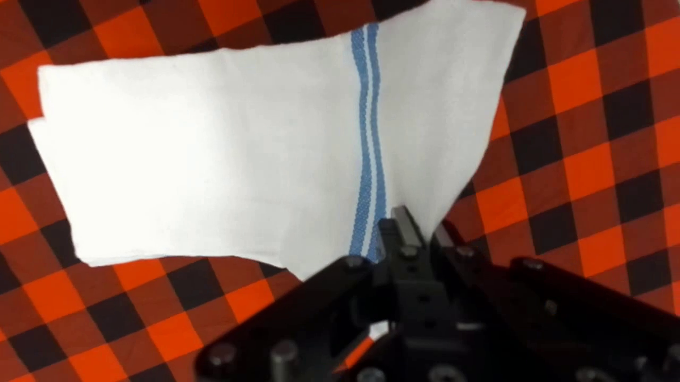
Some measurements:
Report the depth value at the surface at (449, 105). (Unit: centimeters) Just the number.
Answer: 15.6
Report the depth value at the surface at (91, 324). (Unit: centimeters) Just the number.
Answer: 36.0
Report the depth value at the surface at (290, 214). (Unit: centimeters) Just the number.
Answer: 33.1
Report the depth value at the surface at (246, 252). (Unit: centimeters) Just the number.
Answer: 34.0
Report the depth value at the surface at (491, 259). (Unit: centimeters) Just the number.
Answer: 36.5
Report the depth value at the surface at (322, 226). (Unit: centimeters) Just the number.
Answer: 32.8
